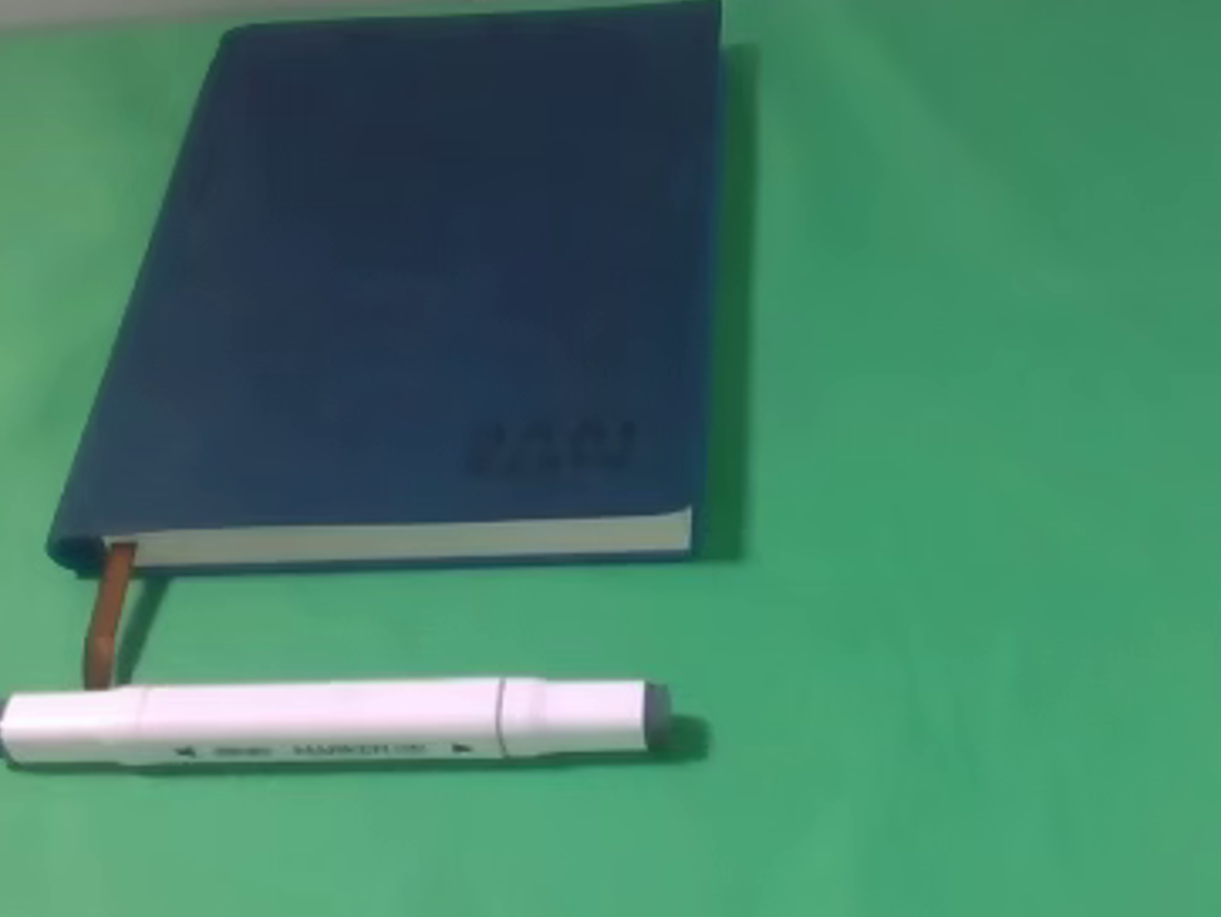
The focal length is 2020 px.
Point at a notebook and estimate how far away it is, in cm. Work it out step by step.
Location: (413, 338)
Edges: (133, 293), (713, 278)
Size in pixels = √((713 − 133)² + (293 − 278)²) = 580 px
True size ≈ 15.8 cm
Depth = focal length × true size ÷ size in pixels = 2020 × 15.8 ÷ 580 = 55.0 cm
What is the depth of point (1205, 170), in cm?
58.3
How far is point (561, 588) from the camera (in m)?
0.491
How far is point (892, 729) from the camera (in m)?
0.454
